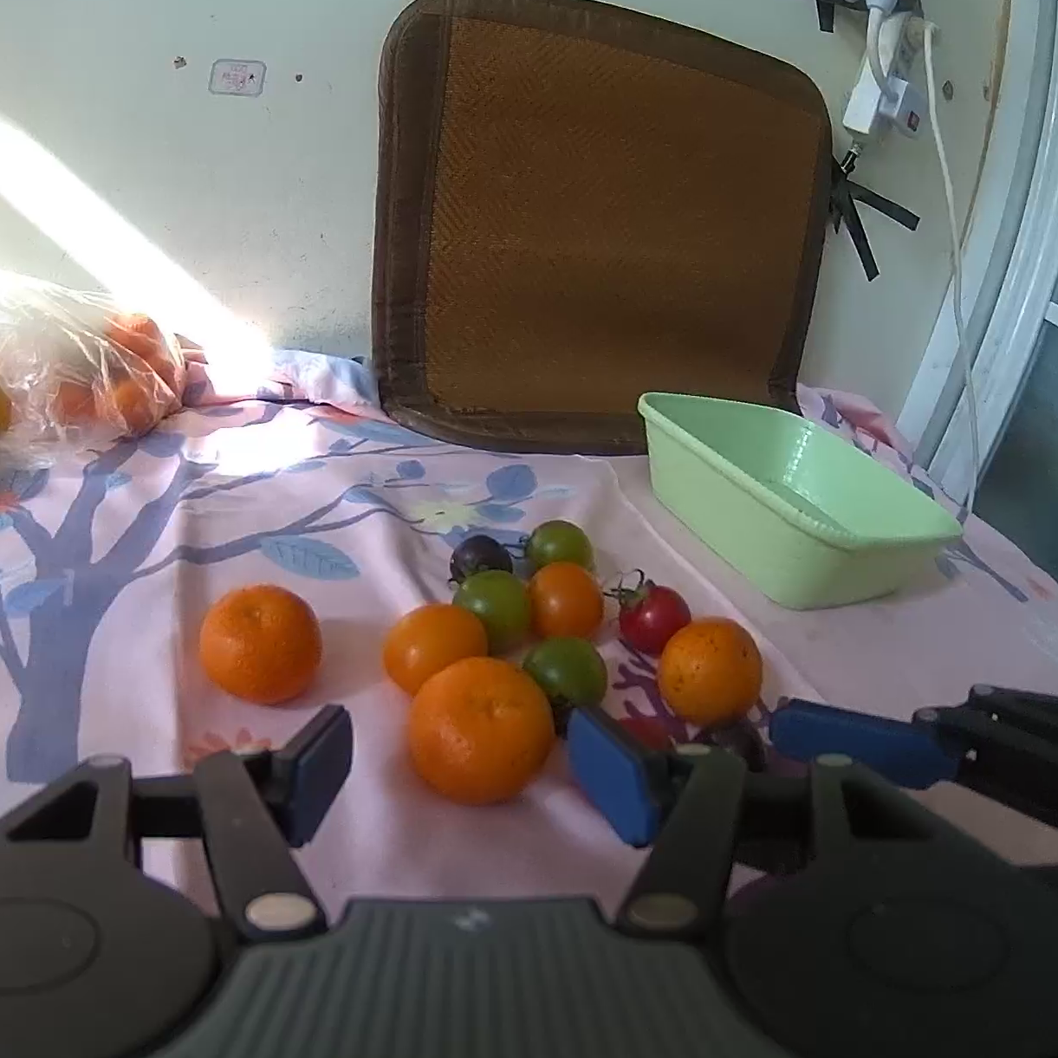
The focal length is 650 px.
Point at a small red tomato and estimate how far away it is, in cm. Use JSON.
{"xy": [655, 613], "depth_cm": 23.6}
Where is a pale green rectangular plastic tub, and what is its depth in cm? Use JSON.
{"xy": [785, 538], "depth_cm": 27.3}
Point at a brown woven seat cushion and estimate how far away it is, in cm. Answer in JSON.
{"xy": [602, 190], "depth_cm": 39.6}
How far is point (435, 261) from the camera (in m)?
0.403
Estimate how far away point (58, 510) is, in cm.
25.3
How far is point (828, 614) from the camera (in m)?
0.298
